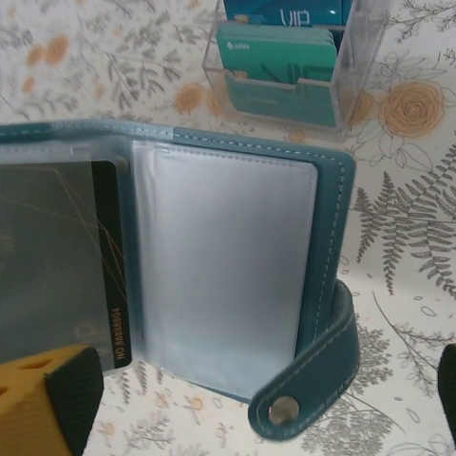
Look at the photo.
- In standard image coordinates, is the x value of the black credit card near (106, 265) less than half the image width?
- Yes.
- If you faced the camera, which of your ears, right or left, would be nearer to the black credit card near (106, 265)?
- Right.
